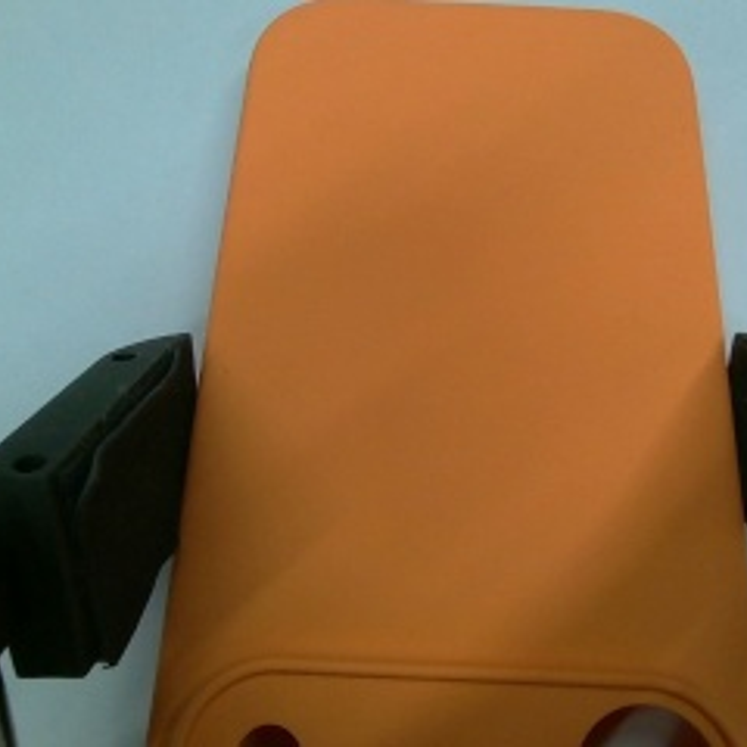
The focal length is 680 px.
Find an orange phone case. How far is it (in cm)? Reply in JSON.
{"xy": [459, 568], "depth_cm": 8.0}
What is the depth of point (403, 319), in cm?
9.1
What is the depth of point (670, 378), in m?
0.089
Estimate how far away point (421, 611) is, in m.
0.078
